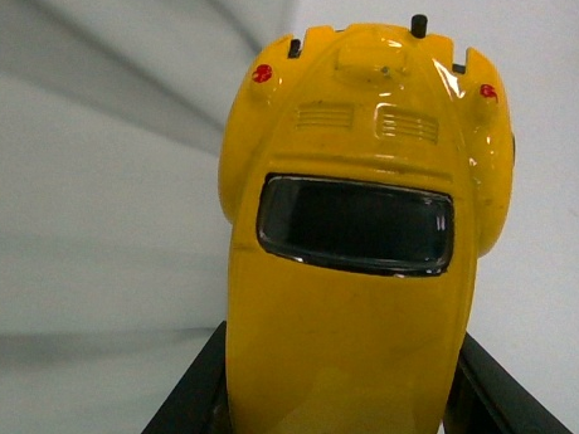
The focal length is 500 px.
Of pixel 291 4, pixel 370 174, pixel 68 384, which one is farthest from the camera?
pixel 291 4

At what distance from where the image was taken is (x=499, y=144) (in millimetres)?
77

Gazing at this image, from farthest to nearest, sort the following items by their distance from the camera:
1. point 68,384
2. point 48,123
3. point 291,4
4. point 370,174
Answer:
1. point 291,4
2. point 68,384
3. point 48,123
4. point 370,174

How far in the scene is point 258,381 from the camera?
0.252 feet

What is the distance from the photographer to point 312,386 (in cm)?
7.6

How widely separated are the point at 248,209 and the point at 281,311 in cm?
1.6

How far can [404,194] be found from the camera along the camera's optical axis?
0.072 metres

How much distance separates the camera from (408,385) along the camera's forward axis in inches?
2.98

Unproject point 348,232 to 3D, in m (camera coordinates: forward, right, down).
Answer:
(0.073, 0.008, 0.002)

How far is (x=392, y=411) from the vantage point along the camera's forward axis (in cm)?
7.7

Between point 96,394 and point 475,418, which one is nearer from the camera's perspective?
point 475,418

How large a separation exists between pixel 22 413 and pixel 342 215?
0.248 metres

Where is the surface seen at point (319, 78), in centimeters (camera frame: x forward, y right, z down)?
(7.7, 0.5, -2.1)

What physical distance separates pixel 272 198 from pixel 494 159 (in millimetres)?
34

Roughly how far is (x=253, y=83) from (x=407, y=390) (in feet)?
0.176

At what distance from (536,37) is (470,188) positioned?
31.0cm

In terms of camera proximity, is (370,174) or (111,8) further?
(111,8)

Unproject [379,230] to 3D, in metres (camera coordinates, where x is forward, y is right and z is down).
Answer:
(0.072, 0.013, 0.002)

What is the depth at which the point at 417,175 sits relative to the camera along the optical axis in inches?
2.83

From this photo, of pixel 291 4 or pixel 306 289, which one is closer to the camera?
pixel 306 289

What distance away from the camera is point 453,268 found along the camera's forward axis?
0.072m

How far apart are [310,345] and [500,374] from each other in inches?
1.19

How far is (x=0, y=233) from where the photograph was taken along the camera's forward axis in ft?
0.685
